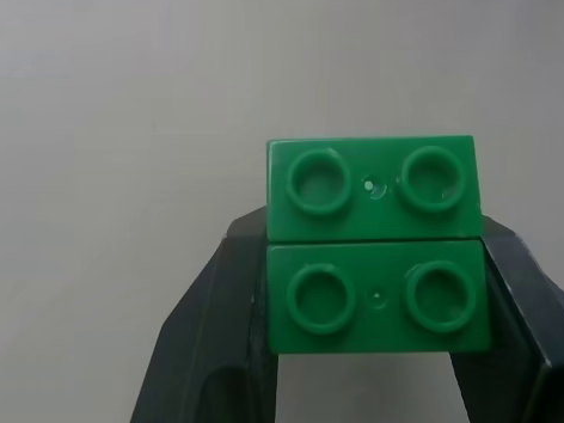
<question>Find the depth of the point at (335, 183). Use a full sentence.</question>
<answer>The range from the camera to the point at (335, 183) is 7.6 cm.</answer>
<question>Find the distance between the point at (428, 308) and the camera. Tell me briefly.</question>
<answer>The point at (428, 308) sits 7.2 cm from the camera.</answer>
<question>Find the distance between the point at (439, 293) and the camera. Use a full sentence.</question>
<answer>The picture puts the point at (439, 293) at a depth of 7.2 cm.</answer>
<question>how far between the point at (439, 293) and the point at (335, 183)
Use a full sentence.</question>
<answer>As the crow flies, the point at (439, 293) to the point at (335, 183) is 2.4 cm.</answer>
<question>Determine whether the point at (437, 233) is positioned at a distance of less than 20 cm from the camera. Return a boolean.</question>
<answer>True</answer>
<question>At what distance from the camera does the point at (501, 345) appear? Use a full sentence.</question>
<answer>The distance from the camera to the point at (501, 345) comes out to 6.7 cm.</answer>
